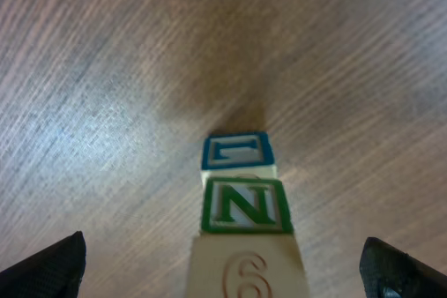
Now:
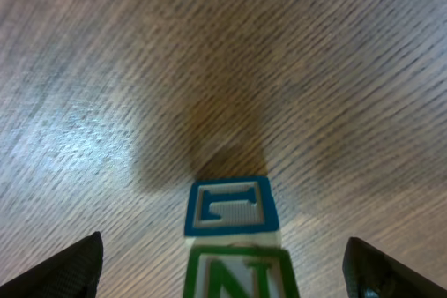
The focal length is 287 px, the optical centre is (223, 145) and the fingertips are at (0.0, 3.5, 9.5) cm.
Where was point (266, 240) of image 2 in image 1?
[265, 173]
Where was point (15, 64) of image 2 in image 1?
[67, 38]
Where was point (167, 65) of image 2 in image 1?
[187, 39]
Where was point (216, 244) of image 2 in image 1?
[226, 176]
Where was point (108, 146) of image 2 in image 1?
[138, 106]
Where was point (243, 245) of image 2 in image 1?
[247, 176]
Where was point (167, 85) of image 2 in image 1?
[187, 55]
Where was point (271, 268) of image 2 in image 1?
[268, 190]
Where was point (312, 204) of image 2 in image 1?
[302, 158]
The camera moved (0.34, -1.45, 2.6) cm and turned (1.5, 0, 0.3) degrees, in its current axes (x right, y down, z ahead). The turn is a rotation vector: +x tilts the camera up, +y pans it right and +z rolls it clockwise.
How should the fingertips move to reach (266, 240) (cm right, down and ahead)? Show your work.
Match in image 1: (265, 173)
Lens distortion: small
With the camera's turn undone = (265, 173) rotated by (-1.5, 0, -0.3) degrees = (265, 180)
Disparity in y = 180 - 240 = -60 px
Pixels from centre = 180 - 145 = 35 px
Depth = (focal length * move down - pixels from centre * move ahead) / disparity = (287 * (-1.45) - 35 * 2.6) / (-60) = (-416.15 - 91) / (-60) = -507.15 / (-60) = 8.5 cm
Right of the camera = (x - centre x) * depth / focal length = (266 - 223) * 8.5 / 287 = 1.3 cm
Down from the camera = (y - centre y) * depth / focal length = (240 - 145) * 8.5 / 287 = 2.8 cm
Offset = (right, down, depth) - fingertips = (1.3, 2.8, 8.5) - (0.0, 3.5, 9.5) = (1.3, -0.7, -1.0) cm
Between the fingers? maybe
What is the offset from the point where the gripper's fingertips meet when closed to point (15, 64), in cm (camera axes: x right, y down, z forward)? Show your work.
Match in image 1: (67, 38)
Lens distortion: small
With the camera's turn undone = (67, 38) rotated by (-1.5, 0, -0.3) degrees = (68, 47)
Disparity in x = 68 - 15 = 53 px
Pixels from centre = 68 - 223 = -155 px
Depth = (focal length * move right - pixels from centre * move ahead) / disparity = (287 * 0.34 - (-155) * 2.6) / 53 = (97.58 - (-403)) / 53 = 500.58 / 53 = 9.4 cm
Right of the camera = (x - centre x) * depth / focal length = (15 - 223) * 9.4 / 287 = -6.8 cm
Down from the camera = (y - centre y) * depth / focal length = (64 - 145) * 9.4 / 287 = -2.7 cm
Offset = (right, down, depth) - fingertips = (-6.8, -2.7, 9.4) - (0.0, 3.5, 9.5) = (-6.8, -6.2, -0.1) cm
Between the fingers? no
